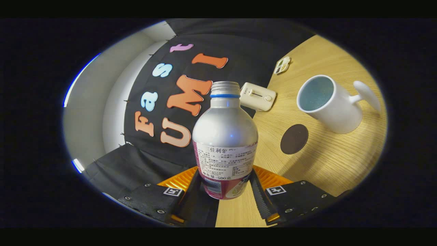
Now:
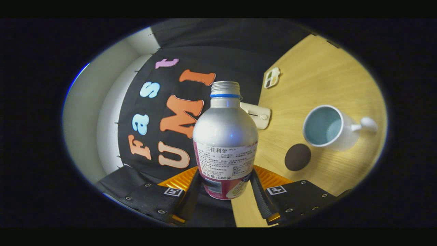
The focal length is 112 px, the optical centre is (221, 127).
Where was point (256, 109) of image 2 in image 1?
[262, 90]
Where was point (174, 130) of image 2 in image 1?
[180, 107]
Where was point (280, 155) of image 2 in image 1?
[277, 136]
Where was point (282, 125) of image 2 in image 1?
[283, 108]
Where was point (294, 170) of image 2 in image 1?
[289, 153]
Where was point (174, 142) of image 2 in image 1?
[179, 119]
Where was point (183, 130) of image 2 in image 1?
[189, 107]
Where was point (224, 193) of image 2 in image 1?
on the gripper
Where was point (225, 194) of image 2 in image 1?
on the gripper
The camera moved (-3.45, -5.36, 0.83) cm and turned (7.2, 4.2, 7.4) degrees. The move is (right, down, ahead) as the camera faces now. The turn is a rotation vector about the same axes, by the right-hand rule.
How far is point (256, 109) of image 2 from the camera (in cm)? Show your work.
Same point in image 1: (262, 90)
Lens distortion: too large to triangulate
Estimated depth: about 48.6 cm
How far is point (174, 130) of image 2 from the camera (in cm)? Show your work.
Same point in image 1: (180, 107)
Lens distortion: small
Without the rotation = (180, 107) rotated by (-7.2, -4.2, -7.4) degrees = (170, 127)
Shift in x = 170 - 174 = -4 px, too small to triangulate
Estimated depth: about 87.9 cm
